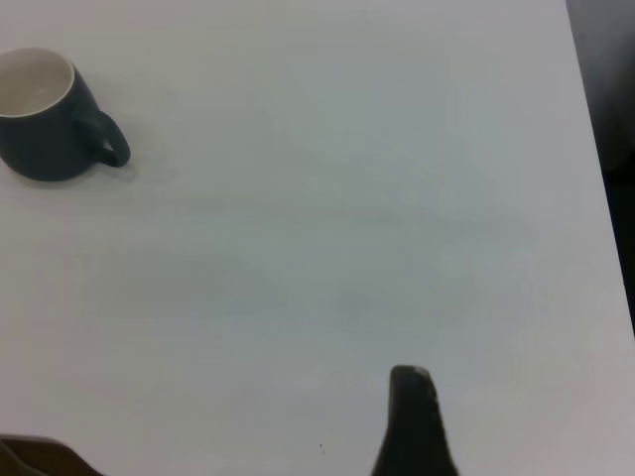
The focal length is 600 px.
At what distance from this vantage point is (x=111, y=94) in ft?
2.002

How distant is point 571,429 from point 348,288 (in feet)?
0.657

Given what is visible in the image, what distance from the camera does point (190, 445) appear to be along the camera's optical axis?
44.9 centimetres

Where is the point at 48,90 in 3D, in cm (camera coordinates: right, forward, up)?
(-22.9, 52.9, 13.3)

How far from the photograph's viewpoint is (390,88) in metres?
0.620

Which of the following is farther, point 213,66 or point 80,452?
point 213,66

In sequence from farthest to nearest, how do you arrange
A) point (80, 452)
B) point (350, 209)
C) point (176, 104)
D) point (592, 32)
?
point (592, 32)
point (176, 104)
point (350, 209)
point (80, 452)

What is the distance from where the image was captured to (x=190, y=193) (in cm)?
55.5

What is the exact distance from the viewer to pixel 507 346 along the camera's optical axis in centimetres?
48.9

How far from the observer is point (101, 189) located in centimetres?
55.6

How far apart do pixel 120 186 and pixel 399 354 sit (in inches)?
11.54

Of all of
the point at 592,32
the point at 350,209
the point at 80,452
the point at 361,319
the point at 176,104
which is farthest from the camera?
the point at 592,32

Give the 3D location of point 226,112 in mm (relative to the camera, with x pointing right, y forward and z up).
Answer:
(-85, 602, 130)

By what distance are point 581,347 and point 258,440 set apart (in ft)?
0.877

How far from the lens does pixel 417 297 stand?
0.509m

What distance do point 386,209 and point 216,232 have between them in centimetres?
15.5

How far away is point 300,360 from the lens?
0.481 metres

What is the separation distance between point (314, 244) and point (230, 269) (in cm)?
7.6

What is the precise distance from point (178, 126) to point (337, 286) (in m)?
0.229

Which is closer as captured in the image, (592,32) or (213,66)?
(213,66)

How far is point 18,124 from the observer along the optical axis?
1.601 ft

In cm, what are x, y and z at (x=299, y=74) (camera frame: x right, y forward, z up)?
(-1.3, 62.7, 17.5)

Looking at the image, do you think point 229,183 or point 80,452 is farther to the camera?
point 229,183
